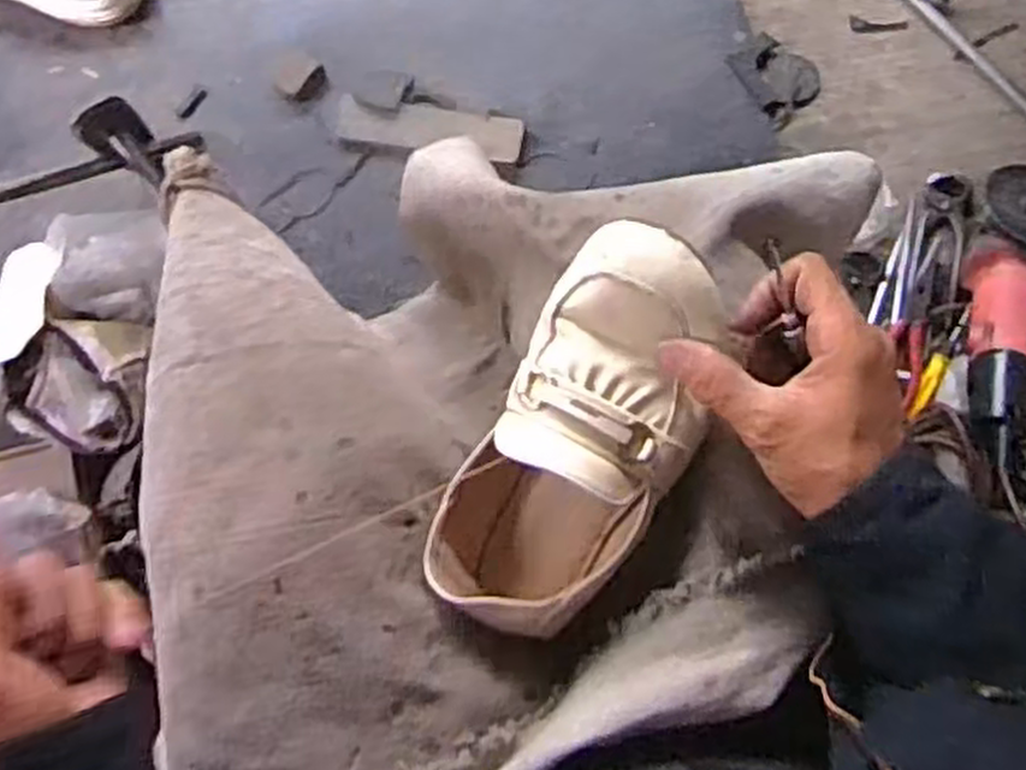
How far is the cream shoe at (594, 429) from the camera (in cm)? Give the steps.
Edges: (686, 243), (485, 626)
Actual size parallel to the image plane ≈ 20.3 cm
Size in the image = sqrt((686 - 485)^2 + (626 - 243)^2) = 433 px
Focal length ≈ 940 px
Distance = focal length * actual size / size in the image = 940 * 20.3 / 433 = 44.1 cm
